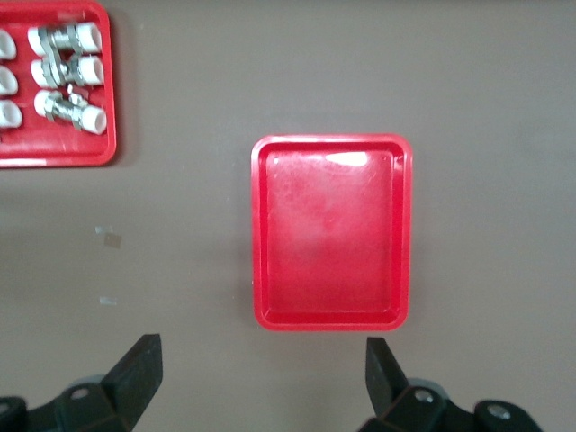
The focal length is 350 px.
The camera is separated from pixel (26, 150) by 605 millimetres.
Between pixel (511, 365) and pixel (58, 44), the greater distance from the camera belongs to pixel (511, 365).
From where the picture was taken, pixel (114, 167) is about 610 millimetres away.
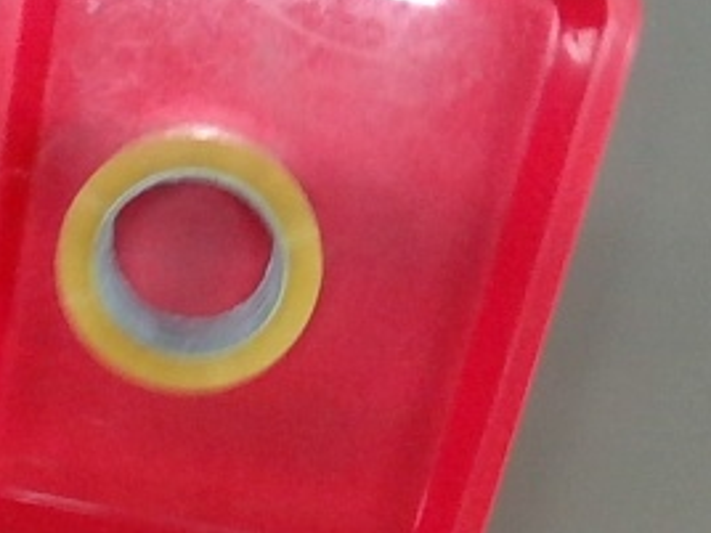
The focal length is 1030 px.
The camera is separated from pixel (232, 11) by 457 millimetres.
Between pixel (176, 475) and pixel (70, 247), the greater distance from the camera belongs to pixel (176, 475).
From where the picture was taken, pixel (266, 489) is about 516 millimetres away.
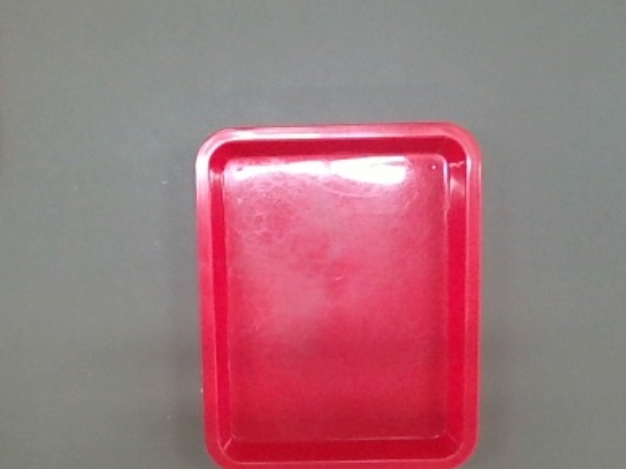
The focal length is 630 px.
The camera is separated from pixel (586, 402) by 633 millimetres.
From where the picture was taken, pixel (28, 4) is about 602 millimetres away.
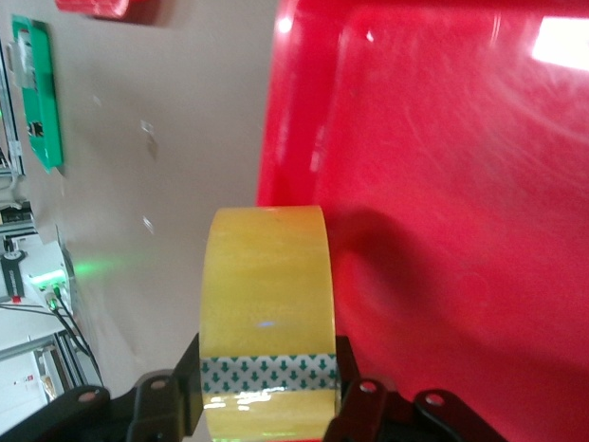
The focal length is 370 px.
The camera is separated from pixel (554, 133) by 135 millimetres.
From where the picture was taken, pixel (281, 91) is about 200 millimetres away.
